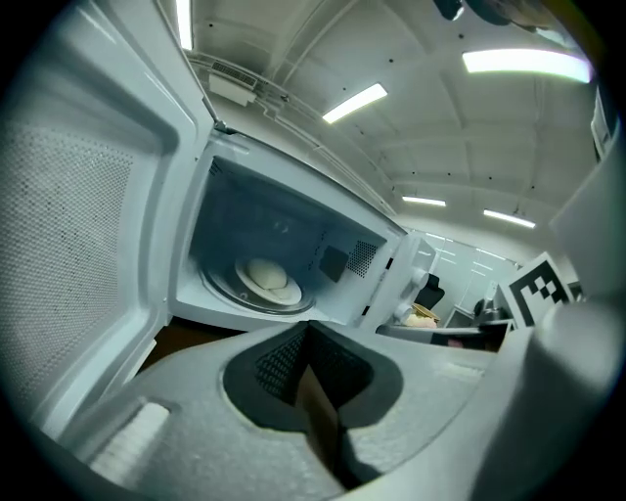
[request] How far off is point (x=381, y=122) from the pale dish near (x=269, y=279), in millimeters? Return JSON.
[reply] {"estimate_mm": 3787}
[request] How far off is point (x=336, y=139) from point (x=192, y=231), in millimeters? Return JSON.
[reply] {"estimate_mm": 3887}
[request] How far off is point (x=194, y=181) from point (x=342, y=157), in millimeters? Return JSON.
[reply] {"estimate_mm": 3883}
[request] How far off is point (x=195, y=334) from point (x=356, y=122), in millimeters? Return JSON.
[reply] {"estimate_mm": 4039}
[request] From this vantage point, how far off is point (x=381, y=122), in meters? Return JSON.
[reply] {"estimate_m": 2.374}
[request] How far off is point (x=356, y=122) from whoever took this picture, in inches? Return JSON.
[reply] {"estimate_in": 104.0}
